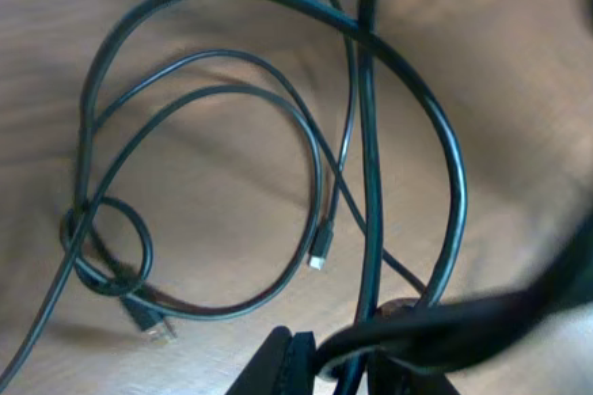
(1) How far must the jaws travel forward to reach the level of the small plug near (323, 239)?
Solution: 17.7 cm
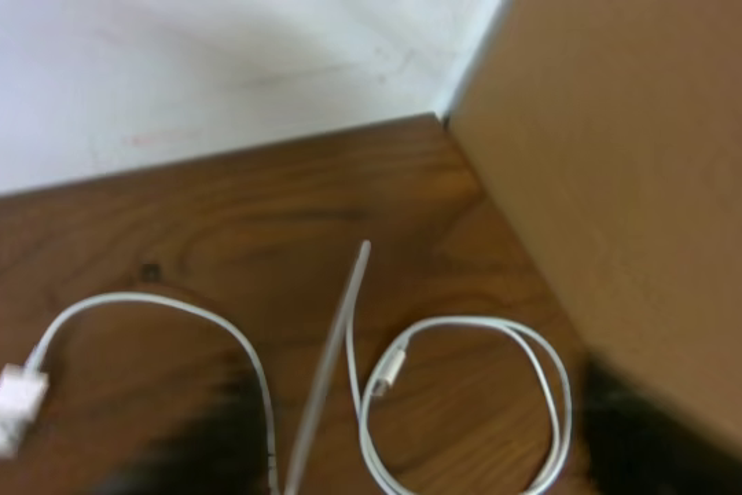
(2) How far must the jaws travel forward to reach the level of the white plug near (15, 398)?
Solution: 5.7 cm
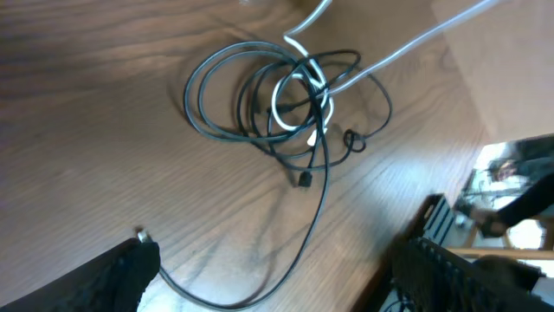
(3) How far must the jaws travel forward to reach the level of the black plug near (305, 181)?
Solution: 23.6 cm
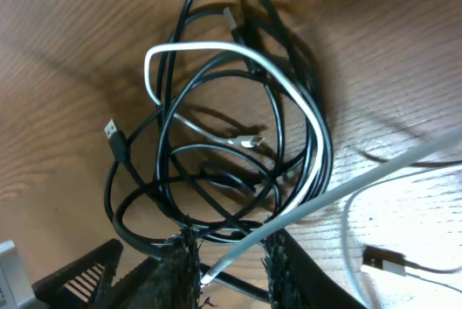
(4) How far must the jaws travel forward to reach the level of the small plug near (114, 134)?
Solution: 17.7 cm
